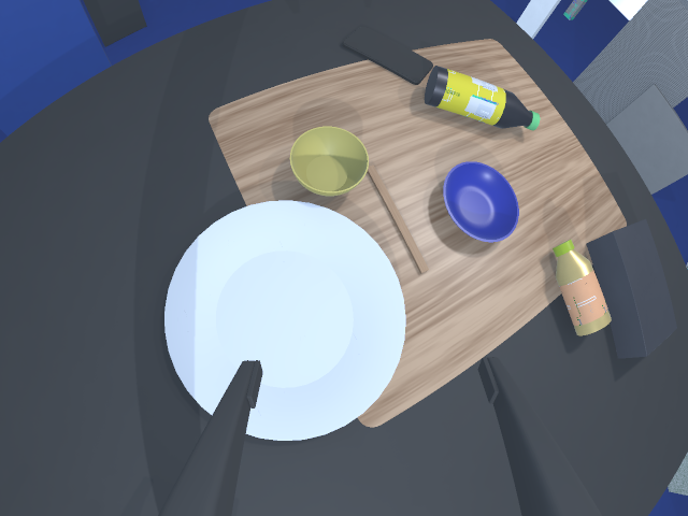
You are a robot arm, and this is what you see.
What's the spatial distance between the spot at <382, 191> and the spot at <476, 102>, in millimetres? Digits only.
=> 194
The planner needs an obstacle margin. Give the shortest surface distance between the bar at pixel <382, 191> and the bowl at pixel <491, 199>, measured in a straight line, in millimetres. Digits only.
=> 52
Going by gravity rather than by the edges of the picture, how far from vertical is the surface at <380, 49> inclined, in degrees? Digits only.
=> 90
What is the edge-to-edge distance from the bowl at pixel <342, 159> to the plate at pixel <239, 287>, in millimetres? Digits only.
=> 12
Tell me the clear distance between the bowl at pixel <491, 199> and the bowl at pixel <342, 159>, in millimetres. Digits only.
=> 96
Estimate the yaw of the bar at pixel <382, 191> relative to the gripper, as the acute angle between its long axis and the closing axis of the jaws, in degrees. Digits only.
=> 65
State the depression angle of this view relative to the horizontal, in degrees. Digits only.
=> 73
